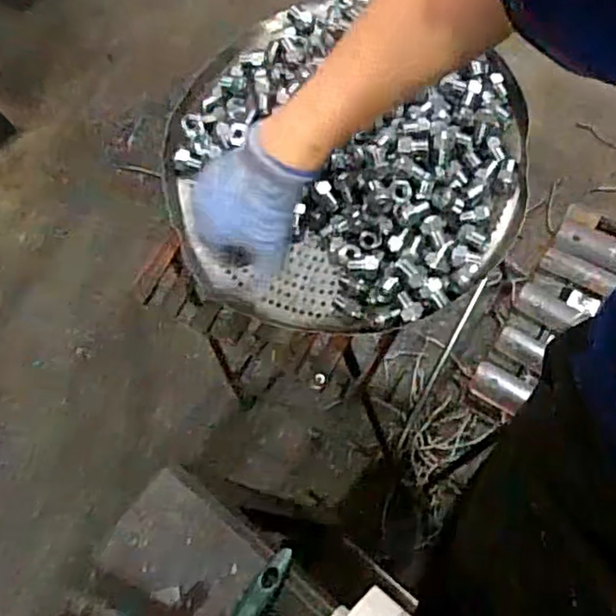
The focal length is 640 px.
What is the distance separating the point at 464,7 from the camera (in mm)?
337

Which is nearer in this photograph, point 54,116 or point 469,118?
point 469,118

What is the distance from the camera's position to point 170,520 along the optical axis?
0.528 metres

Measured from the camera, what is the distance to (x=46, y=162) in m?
1.713

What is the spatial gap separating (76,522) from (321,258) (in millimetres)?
1014

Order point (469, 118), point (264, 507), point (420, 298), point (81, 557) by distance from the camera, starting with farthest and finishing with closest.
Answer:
point (81, 557), point (264, 507), point (469, 118), point (420, 298)

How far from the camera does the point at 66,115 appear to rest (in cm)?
175.3

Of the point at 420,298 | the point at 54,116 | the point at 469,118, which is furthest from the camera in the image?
the point at 54,116

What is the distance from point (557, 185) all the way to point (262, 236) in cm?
100.3

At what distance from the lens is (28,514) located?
137.0 cm

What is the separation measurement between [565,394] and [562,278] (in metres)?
0.191

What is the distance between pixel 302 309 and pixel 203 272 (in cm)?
11.3

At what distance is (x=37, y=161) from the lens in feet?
5.602

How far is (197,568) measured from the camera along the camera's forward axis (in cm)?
51.3

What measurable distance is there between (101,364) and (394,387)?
619 millimetres

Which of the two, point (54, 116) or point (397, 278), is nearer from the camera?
point (397, 278)

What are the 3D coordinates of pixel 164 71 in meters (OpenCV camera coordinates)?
(-0.393, -0.677, 1.868)

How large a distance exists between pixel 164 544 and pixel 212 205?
0.265 meters

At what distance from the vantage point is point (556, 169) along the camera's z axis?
125.9cm

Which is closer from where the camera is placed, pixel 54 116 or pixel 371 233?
pixel 371 233

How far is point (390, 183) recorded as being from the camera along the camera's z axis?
1.930 feet

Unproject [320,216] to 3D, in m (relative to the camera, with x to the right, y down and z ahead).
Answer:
(0.017, -0.095, 0.655)

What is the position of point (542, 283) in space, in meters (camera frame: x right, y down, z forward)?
(0.251, -0.028, 0.647)
